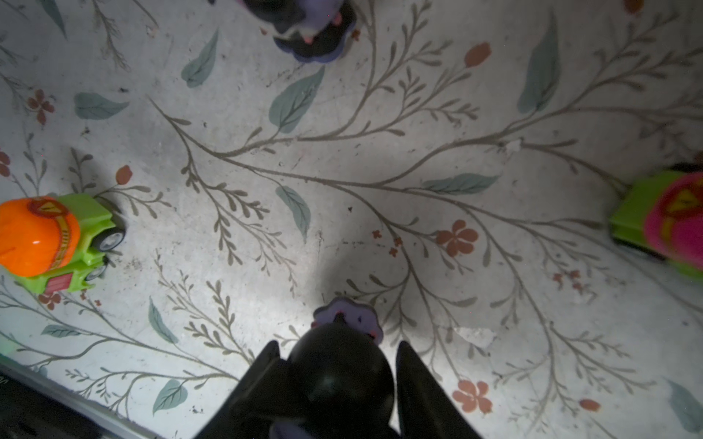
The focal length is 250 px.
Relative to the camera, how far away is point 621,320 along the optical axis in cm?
10.1

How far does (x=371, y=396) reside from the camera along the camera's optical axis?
71 millimetres

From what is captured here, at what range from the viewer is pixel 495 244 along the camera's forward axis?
10.3cm

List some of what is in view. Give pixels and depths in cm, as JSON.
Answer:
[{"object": "black-headed figurine", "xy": [339, 365], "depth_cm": 7.4}, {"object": "tabletop", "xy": [380, 152], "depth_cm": 10.4}]

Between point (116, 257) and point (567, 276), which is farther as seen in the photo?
point (116, 257)

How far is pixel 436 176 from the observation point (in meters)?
0.102

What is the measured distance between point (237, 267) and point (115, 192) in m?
0.075

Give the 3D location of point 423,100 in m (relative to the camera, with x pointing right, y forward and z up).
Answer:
(0.033, 0.098, 0.042)

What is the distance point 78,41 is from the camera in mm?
116

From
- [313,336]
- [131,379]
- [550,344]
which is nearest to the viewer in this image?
[313,336]

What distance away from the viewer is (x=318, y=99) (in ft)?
0.341

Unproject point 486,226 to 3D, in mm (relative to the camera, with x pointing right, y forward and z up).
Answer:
(62, 102, -5)

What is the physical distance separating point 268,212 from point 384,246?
5.6 cm

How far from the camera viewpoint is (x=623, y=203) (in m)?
0.091

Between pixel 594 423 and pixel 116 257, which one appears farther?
pixel 116 257

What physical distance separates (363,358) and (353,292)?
0.135 feet

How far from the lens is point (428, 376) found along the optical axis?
7.5cm

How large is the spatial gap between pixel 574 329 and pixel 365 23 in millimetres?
146
